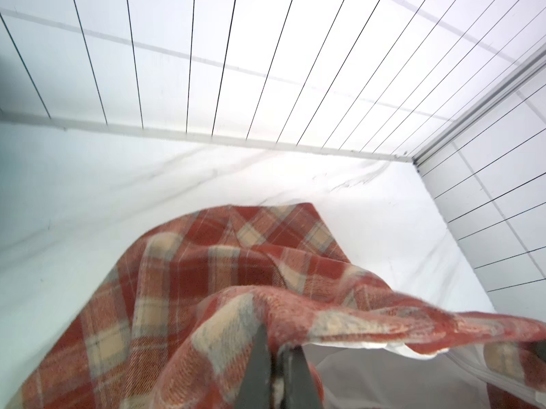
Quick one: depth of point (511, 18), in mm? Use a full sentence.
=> The distance from the camera to point (511, 18) is 434 mm.
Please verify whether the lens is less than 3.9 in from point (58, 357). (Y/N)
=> N
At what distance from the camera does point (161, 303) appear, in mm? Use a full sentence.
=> From the lens, point (161, 303) is about 285 mm away.
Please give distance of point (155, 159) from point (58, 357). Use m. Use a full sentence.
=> Measured in 3D, the distance from point (155, 159) to point (58, 357) is 0.268 m.
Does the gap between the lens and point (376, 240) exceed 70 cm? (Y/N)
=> N
